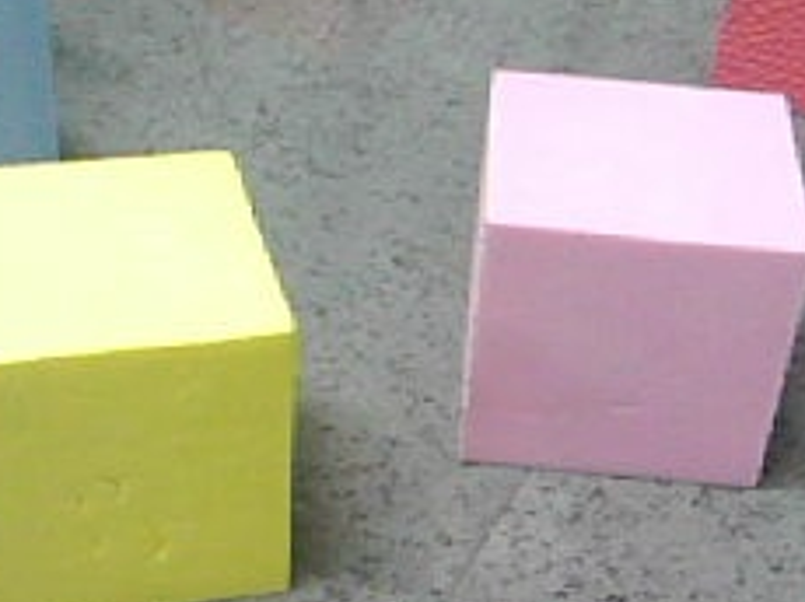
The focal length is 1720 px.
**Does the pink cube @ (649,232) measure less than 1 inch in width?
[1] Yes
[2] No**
2

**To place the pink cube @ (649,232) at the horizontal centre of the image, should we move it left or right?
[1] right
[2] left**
2

